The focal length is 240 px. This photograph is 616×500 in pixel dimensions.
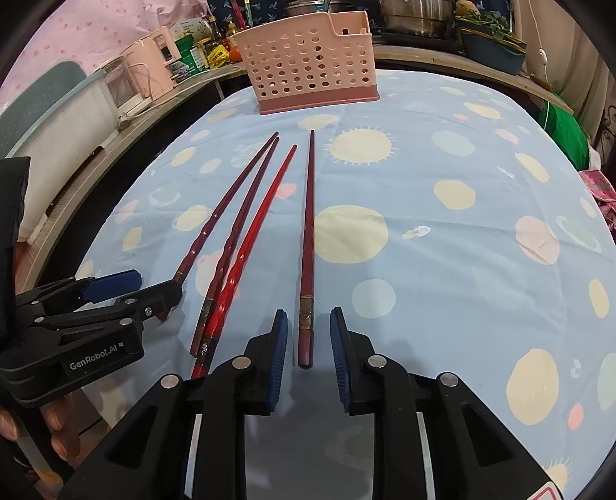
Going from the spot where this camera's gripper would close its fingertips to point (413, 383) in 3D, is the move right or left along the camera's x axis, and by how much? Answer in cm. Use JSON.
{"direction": "right", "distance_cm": 3.5}

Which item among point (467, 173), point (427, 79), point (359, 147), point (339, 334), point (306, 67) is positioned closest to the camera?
point (339, 334)

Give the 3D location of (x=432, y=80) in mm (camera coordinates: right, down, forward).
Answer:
(240, -350, 323)

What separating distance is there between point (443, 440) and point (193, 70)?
1019 mm

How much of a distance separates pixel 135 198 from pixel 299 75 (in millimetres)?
289

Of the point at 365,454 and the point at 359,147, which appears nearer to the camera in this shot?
the point at 365,454

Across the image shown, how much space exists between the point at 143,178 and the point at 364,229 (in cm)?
35.5

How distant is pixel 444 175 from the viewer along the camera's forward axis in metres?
0.168

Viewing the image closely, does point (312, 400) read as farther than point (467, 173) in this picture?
No

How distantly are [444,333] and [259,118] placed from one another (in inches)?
13.81

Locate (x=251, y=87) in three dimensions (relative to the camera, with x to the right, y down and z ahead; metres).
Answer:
(-0.143, -0.420, 0.465)

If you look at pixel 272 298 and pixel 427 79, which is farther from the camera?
pixel 427 79

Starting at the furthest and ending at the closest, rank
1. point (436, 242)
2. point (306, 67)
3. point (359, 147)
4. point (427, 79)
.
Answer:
point (427, 79), point (306, 67), point (359, 147), point (436, 242)

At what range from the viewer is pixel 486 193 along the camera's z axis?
0.491ft

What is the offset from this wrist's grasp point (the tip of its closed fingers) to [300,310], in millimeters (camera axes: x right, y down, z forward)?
(-6, -7, 4)

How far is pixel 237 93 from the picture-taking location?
0.456 meters

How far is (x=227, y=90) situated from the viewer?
1.975 ft

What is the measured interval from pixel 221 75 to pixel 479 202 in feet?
1.961

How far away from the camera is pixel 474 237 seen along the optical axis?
133mm

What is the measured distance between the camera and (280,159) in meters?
0.225

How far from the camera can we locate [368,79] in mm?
256

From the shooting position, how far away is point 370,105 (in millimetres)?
263

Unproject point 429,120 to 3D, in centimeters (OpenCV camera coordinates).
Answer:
(14.0, -16.2, 22.1)

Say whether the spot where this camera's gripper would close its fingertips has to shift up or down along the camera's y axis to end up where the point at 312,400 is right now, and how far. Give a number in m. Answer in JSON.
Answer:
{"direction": "down", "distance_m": 0.035}

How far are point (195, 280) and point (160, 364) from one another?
6.8cm

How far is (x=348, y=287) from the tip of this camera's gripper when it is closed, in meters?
0.030

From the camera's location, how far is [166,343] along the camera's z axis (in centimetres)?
13.8
